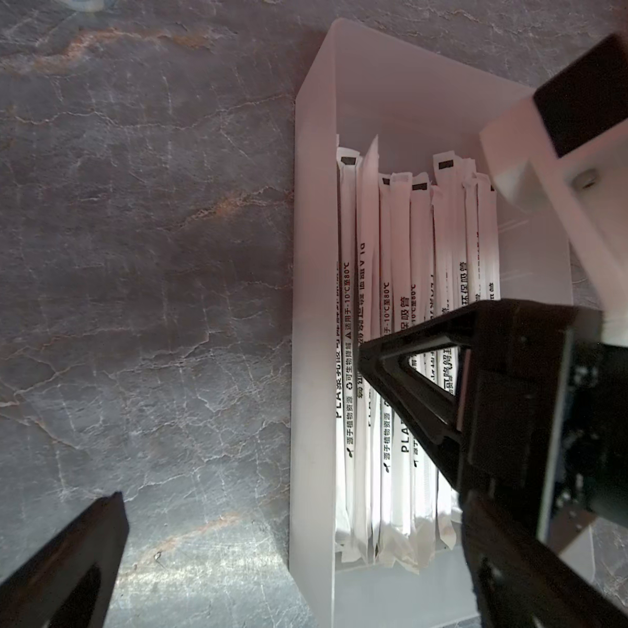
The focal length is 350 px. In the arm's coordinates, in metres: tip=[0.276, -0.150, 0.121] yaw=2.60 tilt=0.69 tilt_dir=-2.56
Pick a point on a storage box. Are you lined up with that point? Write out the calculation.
Storage box: at (432, 123)
Going straight down, the gripper lands at: (223, 434)
Offset right in the picture ≈ 0.150 m
Offset up in the picture ≈ 0.207 m
Picture right, in the arm's axes = (cos(yaw), sin(yaw)) = (cos(2.60), sin(2.60)) = (-0.857, 0.516)
Picture up, in the arm's axes = (-sin(yaw), cos(yaw)) = (-0.516, -0.857)
Move = offset right × picture right + offset up × picture up = 0.150 × (-0.857, 0.516) + 0.207 × (-0.516, -0.857) = (-0.235, -0.100) m
Goal = tip + move = (0.276, -0.150) + (-0.235, -0.100) = (0.041, -0.250) m
Length of the move = √((-0.235)² + (-0.100)²) = 0.255 m
Lined up (within 0.02 m)? 0.255 ≥ 0.02, so no
